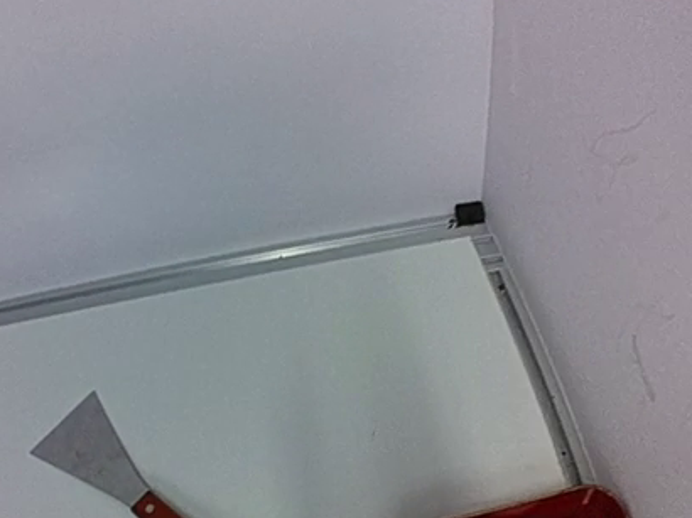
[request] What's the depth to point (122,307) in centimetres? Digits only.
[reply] 56.0
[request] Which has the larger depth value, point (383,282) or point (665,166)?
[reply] point (383,282)
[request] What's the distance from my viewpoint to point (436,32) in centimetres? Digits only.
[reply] 48.3
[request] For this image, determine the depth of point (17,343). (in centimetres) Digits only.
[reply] 53.8
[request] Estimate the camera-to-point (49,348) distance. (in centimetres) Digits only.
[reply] 52.9
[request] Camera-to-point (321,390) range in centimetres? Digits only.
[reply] 47.3
